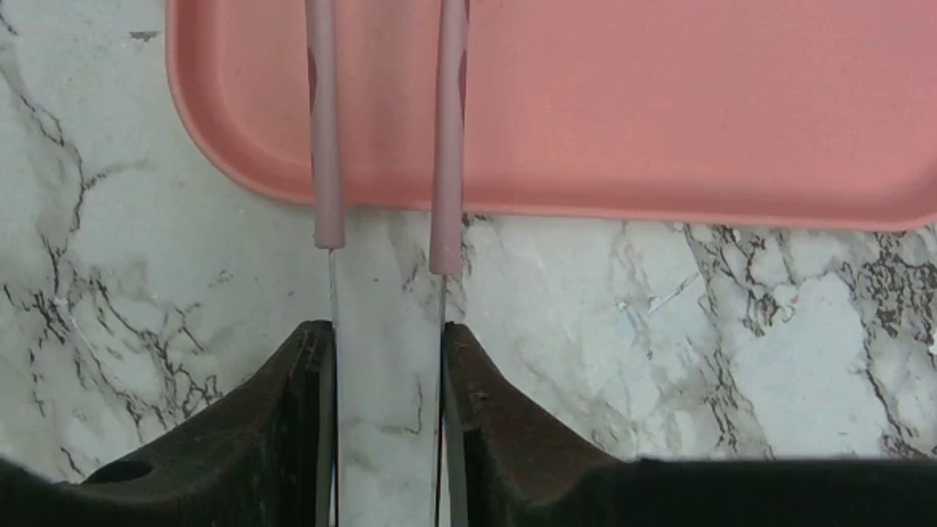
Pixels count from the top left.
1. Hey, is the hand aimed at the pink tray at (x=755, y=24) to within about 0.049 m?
no
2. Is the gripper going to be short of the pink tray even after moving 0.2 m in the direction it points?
no
